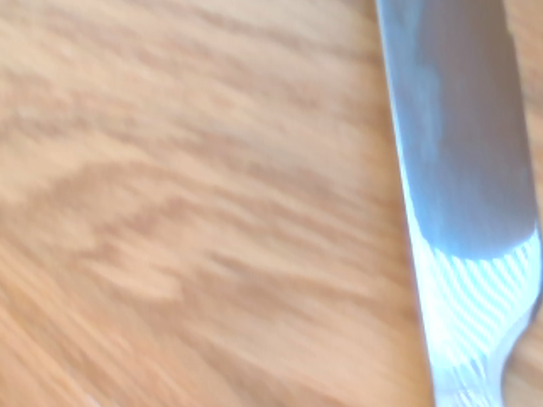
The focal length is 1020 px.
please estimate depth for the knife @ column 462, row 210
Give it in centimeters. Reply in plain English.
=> From the lens, the knife @ column 462, row 210 is about 14.4 cm away.
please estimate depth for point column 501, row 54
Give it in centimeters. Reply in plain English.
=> From the lens, point column 501, row 54 is about 14.5 cm away.
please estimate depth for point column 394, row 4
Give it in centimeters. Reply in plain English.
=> From the lens, point column 394, row 4 is about 14.5 cm away.
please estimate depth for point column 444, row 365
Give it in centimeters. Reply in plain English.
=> From the lens, point column 444, row 365 is about 14.3 cm away.
